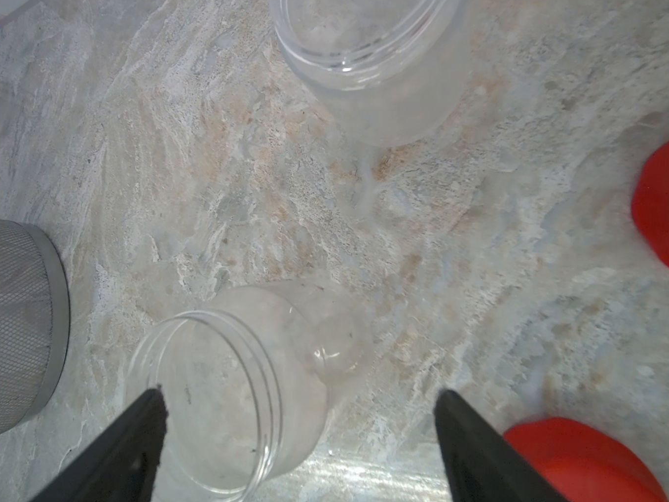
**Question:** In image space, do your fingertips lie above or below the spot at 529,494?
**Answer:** above

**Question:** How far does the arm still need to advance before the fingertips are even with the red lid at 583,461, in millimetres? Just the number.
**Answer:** 23

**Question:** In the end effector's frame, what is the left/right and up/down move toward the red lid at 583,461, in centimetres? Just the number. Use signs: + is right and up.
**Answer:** [12, -6]

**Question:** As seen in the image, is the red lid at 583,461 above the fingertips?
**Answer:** no

